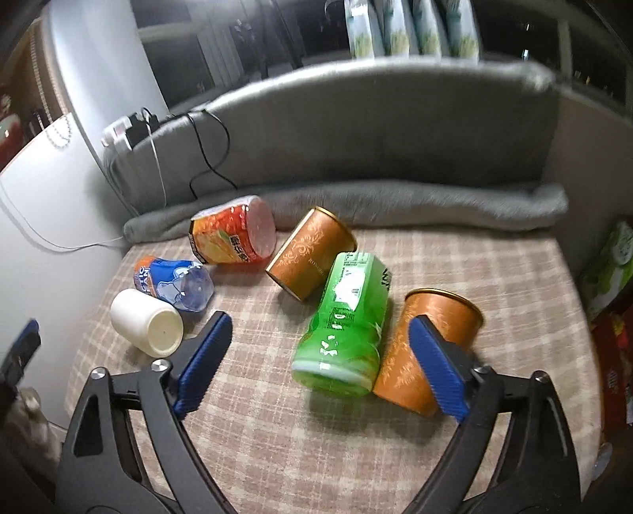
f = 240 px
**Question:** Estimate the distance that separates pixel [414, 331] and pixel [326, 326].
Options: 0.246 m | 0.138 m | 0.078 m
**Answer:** 0.078 m

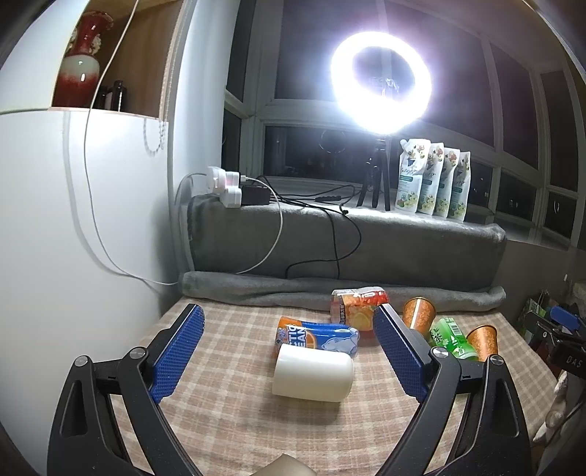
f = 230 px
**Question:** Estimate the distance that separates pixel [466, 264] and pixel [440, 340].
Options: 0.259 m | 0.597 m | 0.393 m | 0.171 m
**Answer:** 0.259 m

